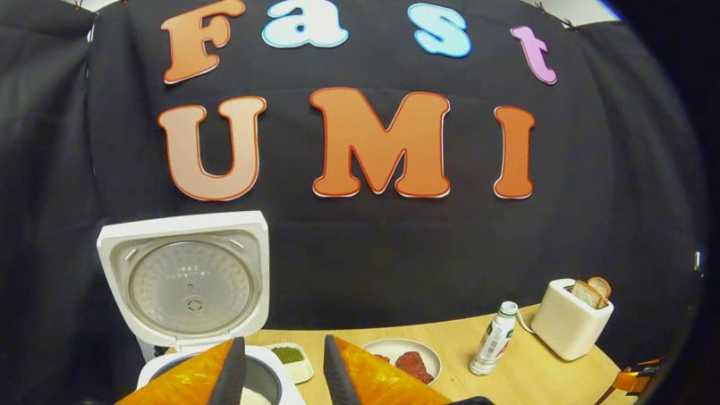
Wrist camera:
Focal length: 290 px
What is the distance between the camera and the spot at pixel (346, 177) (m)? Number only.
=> 0.711
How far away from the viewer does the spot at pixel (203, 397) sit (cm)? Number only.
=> 6.8
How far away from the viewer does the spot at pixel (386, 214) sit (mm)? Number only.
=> 730
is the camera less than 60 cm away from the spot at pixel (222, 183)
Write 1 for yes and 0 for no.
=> 0
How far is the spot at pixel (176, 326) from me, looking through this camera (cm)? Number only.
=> 34.9
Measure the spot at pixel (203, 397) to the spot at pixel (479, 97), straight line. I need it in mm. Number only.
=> 850
